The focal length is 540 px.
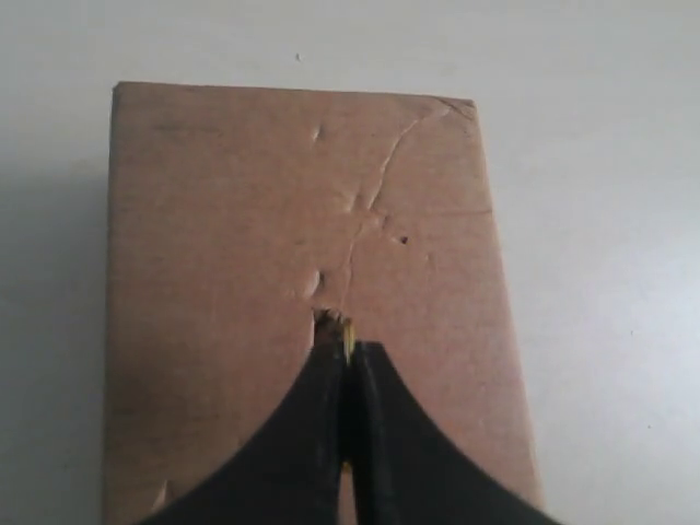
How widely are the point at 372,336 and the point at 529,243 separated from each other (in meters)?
0.18

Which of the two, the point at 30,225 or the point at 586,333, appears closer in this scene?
the point at 30,225

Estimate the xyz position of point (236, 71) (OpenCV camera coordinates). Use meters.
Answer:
(-0.062, -0.093, 0.303)

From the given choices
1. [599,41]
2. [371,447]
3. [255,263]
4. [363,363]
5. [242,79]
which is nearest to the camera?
[371,447]

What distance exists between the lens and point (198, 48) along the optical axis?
30.0cm

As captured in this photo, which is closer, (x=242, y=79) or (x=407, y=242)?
(x=407, y=242)

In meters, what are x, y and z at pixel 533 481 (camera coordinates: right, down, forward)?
(0.061, 0.080, 0.178)

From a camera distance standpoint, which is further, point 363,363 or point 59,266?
point 59,266

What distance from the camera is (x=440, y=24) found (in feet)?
1.14

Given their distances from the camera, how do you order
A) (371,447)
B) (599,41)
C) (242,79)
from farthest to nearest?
1. (599,41)
2. (242,79)
3. (371,447)

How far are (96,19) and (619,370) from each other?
1.154 ft

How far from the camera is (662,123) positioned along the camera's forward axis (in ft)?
1.23

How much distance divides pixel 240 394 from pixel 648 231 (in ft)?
0.97

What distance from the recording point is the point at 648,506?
300 millimetres

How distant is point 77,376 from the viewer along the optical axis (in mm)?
245

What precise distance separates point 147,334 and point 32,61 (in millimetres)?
193

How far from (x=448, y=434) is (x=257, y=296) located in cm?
7.6

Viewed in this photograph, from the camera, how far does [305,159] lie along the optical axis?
187 mm

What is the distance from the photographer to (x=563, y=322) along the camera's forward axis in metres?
0.32

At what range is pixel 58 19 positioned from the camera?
0.28 m

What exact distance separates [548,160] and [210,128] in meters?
0.24

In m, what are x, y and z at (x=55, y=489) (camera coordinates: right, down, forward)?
(-0.125, 0.107, 0.232)

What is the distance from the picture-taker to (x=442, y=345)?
0.600ft
